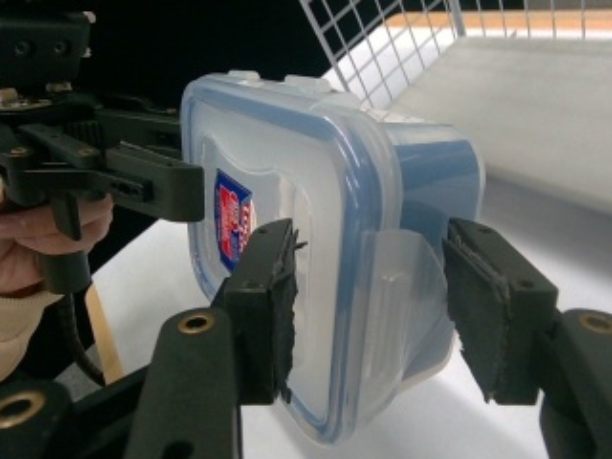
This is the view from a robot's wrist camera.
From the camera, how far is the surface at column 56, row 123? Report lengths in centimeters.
21.3 centimeters.
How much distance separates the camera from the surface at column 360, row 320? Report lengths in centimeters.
8.7 centimeters.
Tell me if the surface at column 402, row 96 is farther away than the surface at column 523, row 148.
Yes.
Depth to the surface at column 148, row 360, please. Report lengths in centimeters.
36.4 centimeters.
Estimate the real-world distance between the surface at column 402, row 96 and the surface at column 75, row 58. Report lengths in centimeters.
28.7 centimeters.
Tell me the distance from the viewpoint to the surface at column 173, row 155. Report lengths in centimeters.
22.1 centimeters.
